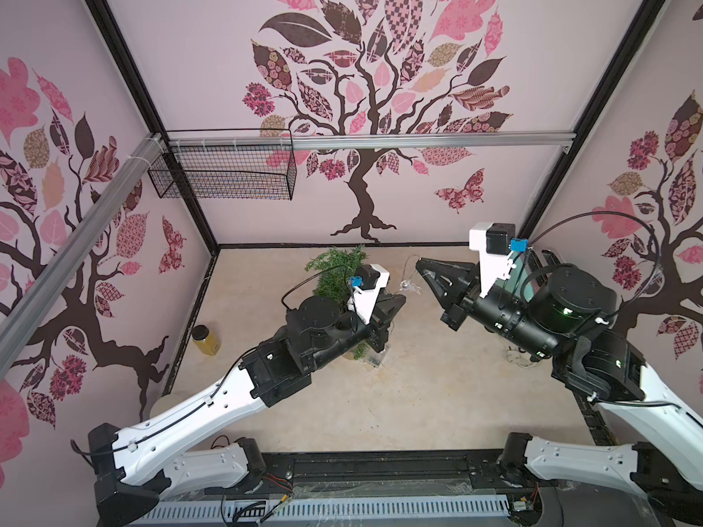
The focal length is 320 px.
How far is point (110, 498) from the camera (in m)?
0.372
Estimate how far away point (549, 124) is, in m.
0.947
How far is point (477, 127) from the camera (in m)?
0.950
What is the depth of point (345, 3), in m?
0.718
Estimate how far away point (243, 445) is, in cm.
65.7
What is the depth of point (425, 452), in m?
0.806
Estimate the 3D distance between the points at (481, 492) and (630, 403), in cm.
51.1
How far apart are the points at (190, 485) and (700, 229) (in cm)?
105.0
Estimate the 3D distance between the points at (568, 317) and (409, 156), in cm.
80.5
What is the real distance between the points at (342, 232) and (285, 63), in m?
0.584
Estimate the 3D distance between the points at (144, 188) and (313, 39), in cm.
57.5
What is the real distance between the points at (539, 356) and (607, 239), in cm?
66.2
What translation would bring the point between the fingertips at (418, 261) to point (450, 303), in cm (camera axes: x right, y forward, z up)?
4.2, -2.2, -6.1
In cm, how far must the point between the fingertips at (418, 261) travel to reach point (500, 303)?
12.9
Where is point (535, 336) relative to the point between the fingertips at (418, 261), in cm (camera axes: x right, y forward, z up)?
12.7, -9.0, -9.6
